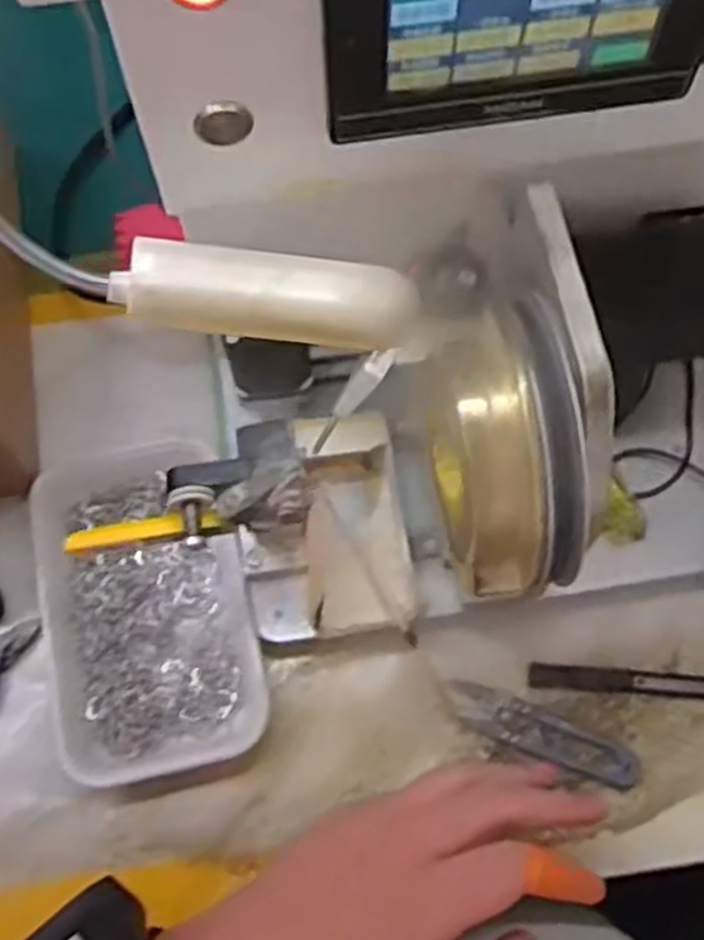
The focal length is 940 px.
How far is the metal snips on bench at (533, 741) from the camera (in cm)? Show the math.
Opposite edges: (448, 693), (641, 776)
True size: about 10.5 cm
Apparent size = sqrt((641 - 448)^2 + (776 - 693)^2) = 210 px
Depth = focal length * true size / apparent size = 940 * 10.5 / 210 = 47.0 cm
